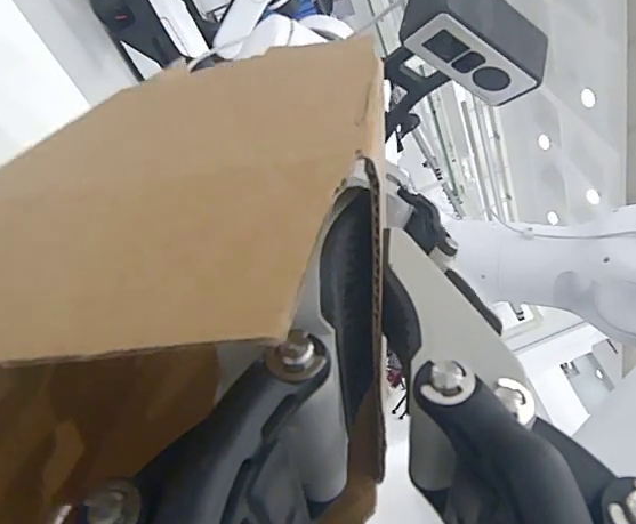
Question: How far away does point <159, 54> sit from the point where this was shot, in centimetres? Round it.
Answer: Approximately 241 centimetres.

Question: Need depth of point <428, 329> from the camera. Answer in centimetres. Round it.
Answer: 10 centimetres from the camera.

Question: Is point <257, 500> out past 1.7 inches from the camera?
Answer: yes

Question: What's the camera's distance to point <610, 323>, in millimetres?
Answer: Depth: 520 millimetres.

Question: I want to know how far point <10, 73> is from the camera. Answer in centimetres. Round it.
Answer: That's 49 centimetres.

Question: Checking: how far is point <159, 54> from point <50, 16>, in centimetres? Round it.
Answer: Estimated: 45 centimetres.

